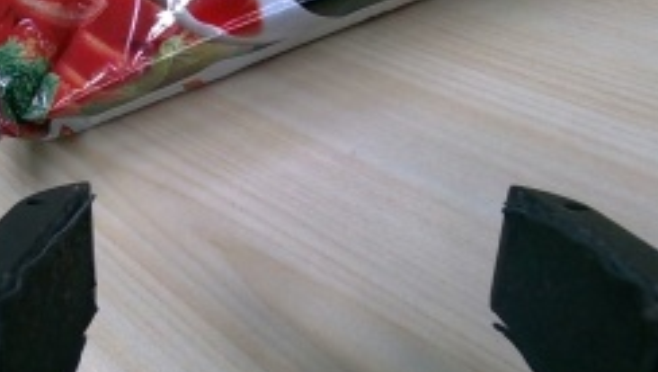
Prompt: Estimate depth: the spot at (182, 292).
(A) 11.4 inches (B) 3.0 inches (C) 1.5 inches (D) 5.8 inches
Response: D

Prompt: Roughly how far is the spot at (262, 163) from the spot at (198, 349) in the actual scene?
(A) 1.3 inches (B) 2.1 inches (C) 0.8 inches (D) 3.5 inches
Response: B

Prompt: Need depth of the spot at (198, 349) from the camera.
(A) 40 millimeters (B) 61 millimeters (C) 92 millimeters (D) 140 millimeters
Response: D

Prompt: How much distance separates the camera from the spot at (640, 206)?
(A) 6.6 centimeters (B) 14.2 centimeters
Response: B

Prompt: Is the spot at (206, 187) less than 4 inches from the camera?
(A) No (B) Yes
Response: A

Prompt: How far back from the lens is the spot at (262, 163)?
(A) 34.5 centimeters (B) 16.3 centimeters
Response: B

